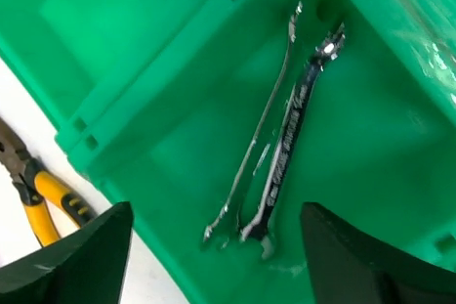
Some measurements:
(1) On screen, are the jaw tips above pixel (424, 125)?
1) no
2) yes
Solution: 1
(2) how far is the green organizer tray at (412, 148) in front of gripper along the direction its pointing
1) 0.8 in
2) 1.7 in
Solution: 2
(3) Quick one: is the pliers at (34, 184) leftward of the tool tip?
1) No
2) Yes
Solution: 2
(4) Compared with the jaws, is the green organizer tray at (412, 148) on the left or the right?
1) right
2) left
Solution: 1
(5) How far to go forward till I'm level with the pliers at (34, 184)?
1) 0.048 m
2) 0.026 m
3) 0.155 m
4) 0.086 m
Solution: 4
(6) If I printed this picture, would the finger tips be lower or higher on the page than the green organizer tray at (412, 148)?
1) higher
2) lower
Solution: 2
